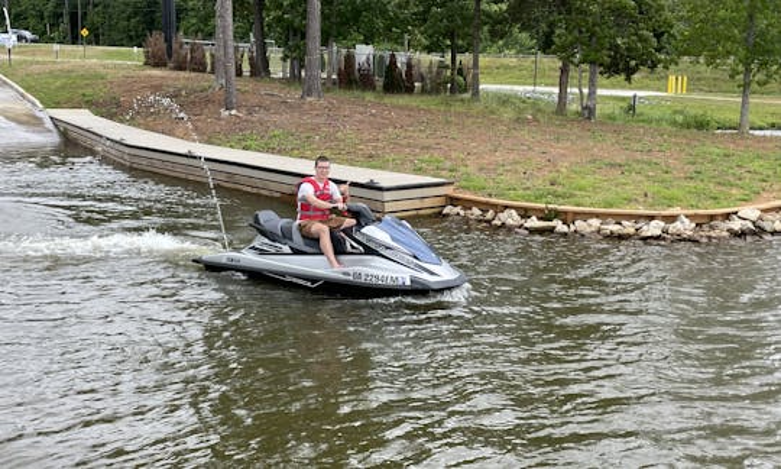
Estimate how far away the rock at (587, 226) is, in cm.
1177.3
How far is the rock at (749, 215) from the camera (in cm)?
1211.7
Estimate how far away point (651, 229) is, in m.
11.555
